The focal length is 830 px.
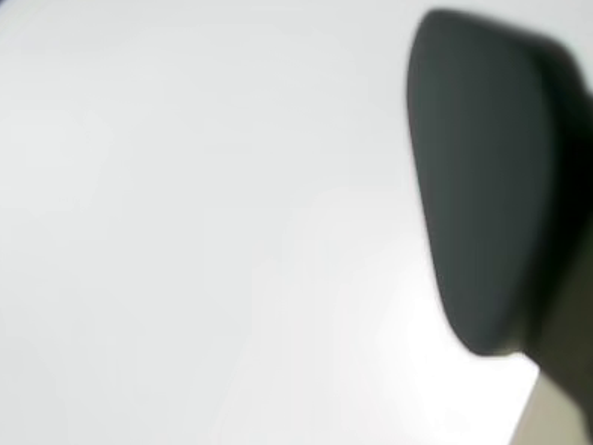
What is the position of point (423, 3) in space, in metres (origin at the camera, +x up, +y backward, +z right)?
(0.081, -0.310, 0.046)

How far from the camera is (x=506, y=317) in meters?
0.091

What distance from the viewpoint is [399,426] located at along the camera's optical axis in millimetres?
406

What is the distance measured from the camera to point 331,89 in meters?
0.291

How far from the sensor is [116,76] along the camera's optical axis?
0.226m

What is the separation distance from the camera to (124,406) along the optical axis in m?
0.277

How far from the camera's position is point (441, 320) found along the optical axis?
0.399 m

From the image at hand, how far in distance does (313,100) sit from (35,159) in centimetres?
10.6

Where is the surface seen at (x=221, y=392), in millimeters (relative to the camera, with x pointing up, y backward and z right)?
(-61, -309, -29)

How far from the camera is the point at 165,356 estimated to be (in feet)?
0.924

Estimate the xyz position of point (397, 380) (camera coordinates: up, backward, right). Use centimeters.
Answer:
(-6.8, -39.2, 4.2)

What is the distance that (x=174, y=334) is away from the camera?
0.280 m

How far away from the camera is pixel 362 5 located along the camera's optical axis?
287 millimetres
